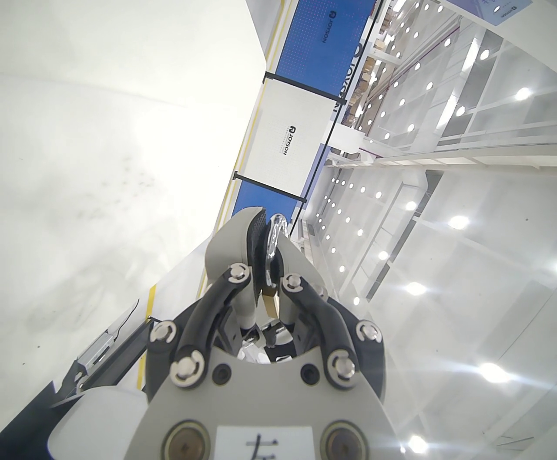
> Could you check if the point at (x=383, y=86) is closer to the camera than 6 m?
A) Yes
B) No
B) No
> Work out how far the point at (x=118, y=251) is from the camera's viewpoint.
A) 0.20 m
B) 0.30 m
B) 0.30 m
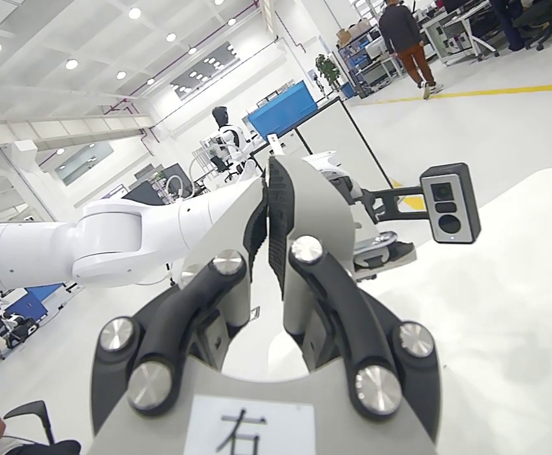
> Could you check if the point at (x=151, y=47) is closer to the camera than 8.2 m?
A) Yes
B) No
A) Yes
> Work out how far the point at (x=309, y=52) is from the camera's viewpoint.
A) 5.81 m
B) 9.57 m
A) 5.81 m
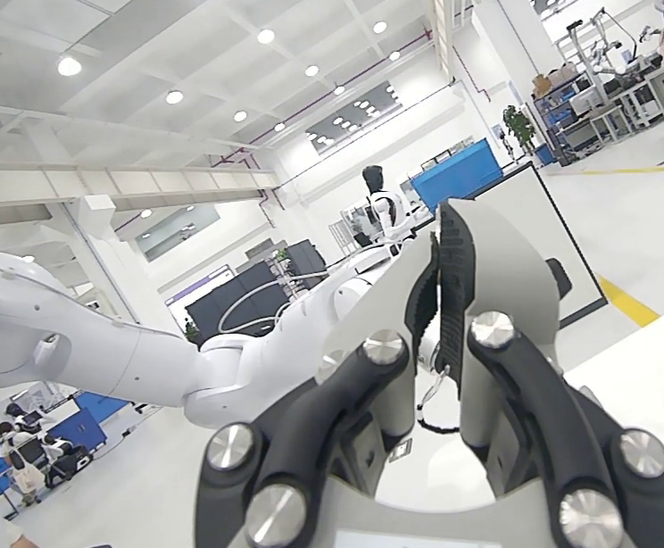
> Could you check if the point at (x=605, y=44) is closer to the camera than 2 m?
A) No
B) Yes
A) No
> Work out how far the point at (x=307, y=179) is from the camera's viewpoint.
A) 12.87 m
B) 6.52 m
B) 6.52 m
